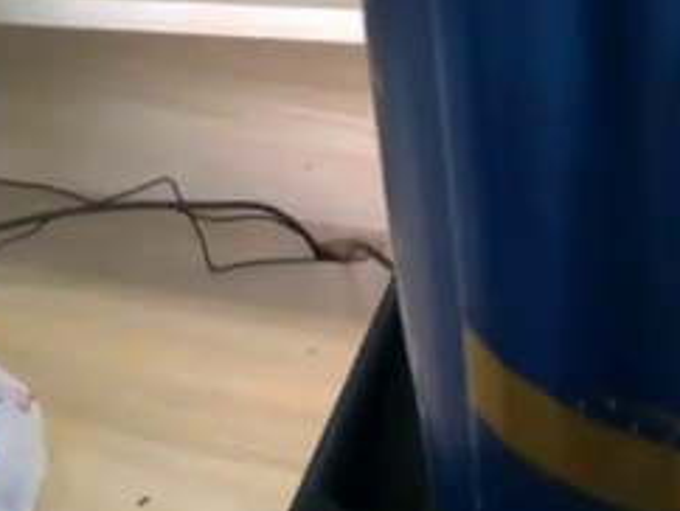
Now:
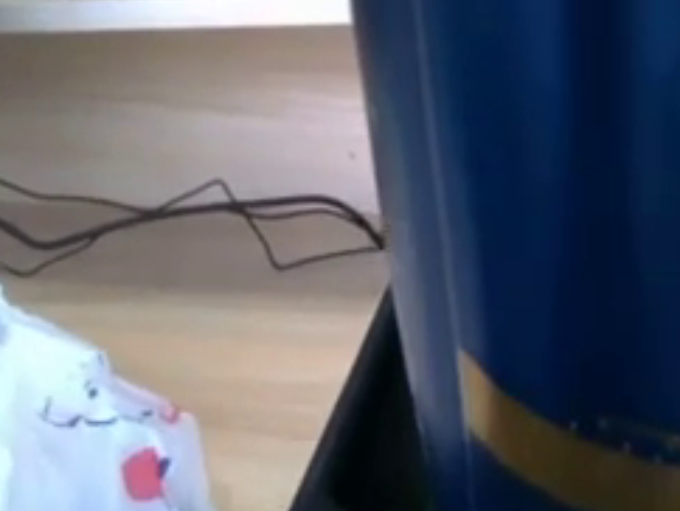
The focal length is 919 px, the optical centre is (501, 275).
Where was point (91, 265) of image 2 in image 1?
[39, 249]
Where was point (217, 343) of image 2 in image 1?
[120, 338]
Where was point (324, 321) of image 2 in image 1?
[240, 327]
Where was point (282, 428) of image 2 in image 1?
[141, 428]
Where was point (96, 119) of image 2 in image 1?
[76, 109]
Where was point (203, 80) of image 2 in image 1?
[171, 79]
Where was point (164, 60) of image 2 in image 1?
[136, 57]
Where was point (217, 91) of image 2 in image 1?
[183, 91]
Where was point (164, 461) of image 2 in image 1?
out of view
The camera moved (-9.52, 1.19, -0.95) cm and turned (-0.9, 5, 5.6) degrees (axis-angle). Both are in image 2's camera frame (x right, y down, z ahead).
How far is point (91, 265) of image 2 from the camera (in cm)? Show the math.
Match in image 1: (39, 249)
Lens distortion: small
Without the rotation = (39, 249) rotated by (0.9, -5, -5.6) degrees = (-67, 284)
Shift in x = -67 − 91 = -158 px
Pixels from centre = -67 − 501 = -568 px
Depth = (focal length × move right − pixels from centre × move ahead) ÷ shift = (919 × (-9.52) − (-568) × (-0.95)) ÷ (-158) = (-8748.88 − 539.6) ÷ (-158) = -9288.48 ÷ (-158) = 58.8 cm
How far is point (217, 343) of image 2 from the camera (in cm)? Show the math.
Match in image 1: (120, 338)
Lens distortion: small
Without the rotation = (120, 338) rotated by (0.9, -5, -5.6) degrees = (31, 368)
Shift in x = 31 − 217 = -186 px
Pixels from centre = 31 − 501 = -470 px
Depth = (focal length × move right − pixels from centre × move ahead) ÷ shift = (919 × (-9.52) − (-470) × (-0.95)) ÷ (-186) = (-8748.88 − 446.5) ÷ (-186) = -9195.38 ÷ (-186) = 49.4 cm
